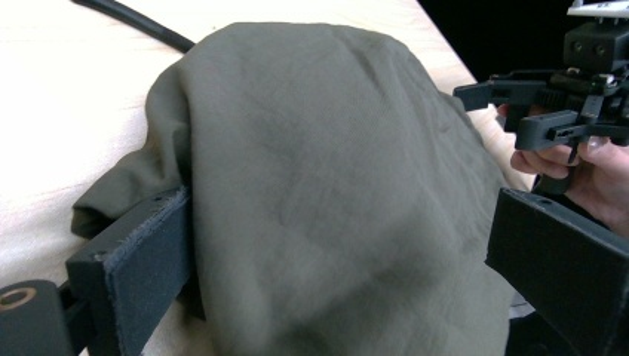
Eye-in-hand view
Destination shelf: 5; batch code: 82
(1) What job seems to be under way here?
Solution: Someone seems to be using hand-held grippers to fold or arrange a piece of cloth.
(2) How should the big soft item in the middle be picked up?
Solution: Pinch it by a loose edge or fold and lift it gently so it doesn't bunch up.
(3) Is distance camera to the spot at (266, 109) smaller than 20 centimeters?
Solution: yes
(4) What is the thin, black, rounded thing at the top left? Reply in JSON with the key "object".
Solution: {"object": "cable"}
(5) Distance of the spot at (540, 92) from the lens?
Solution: around 28.2 centimeters
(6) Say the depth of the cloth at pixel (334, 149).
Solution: around 11.1 centimeters
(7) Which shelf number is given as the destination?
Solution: Shelf 5
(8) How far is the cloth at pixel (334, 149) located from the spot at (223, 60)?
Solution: around 5.1 centimeters
